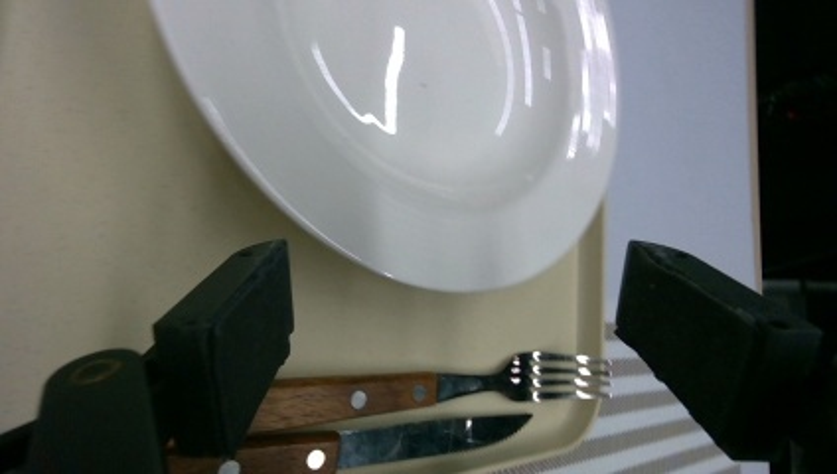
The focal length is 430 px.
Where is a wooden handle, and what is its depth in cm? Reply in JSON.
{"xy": [303, 401], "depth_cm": 14.3}
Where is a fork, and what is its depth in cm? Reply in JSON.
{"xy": [541, 376], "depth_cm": 21.8}
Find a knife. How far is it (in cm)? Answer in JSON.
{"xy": [324, 451], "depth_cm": 14.3}
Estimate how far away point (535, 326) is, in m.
0.22
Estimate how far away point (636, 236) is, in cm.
29.4
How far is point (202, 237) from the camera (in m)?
0.13
